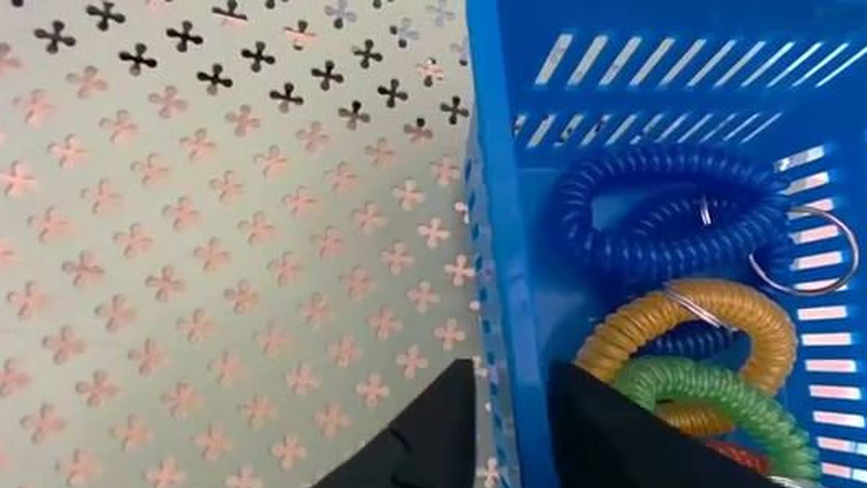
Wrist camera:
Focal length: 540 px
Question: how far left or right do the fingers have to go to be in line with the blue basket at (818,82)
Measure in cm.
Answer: 8.0 to the right

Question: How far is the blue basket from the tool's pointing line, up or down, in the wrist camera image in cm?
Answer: 5.9 up

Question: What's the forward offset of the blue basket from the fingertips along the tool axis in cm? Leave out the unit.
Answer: 5.2

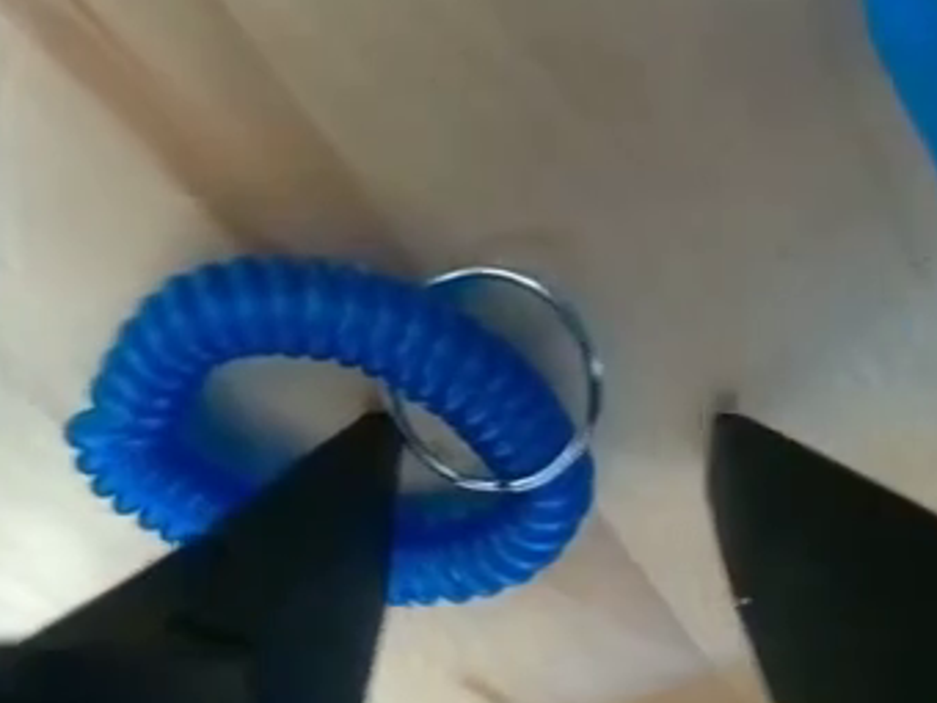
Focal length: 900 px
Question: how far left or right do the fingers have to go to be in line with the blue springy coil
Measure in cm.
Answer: 3.2 to the left

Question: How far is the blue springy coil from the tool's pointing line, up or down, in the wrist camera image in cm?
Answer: 2.4 up

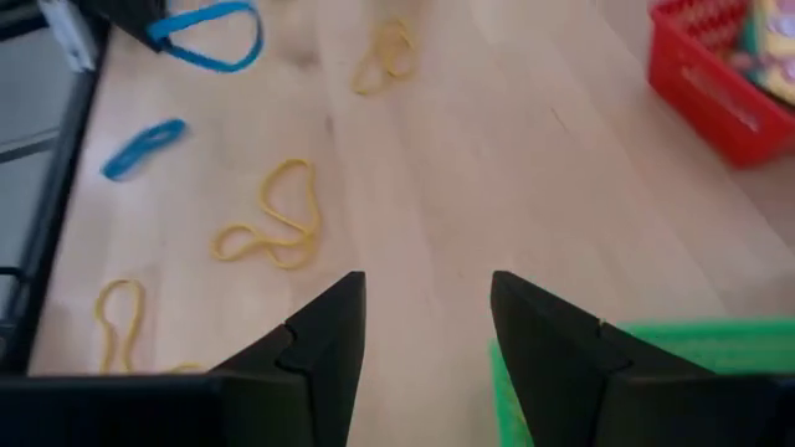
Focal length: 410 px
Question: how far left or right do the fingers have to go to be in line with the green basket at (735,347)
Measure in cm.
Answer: 13.5 to the right

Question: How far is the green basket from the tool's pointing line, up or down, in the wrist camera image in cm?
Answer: 5.5 down

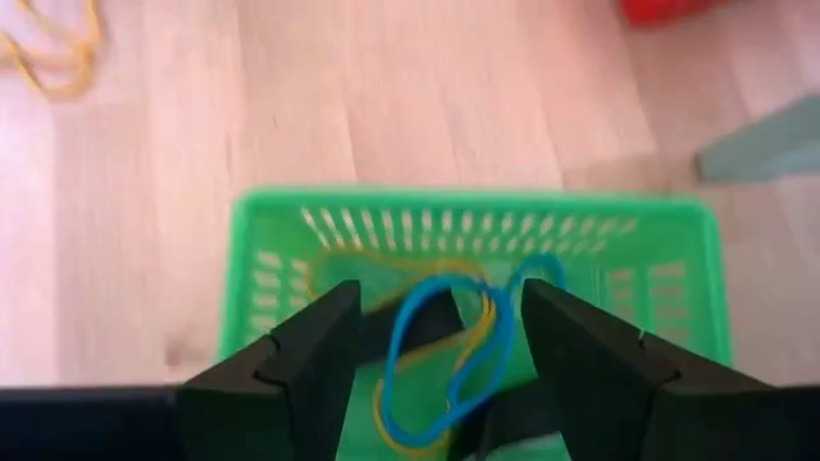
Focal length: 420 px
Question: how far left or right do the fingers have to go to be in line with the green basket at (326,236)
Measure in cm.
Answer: 4.3 to the left

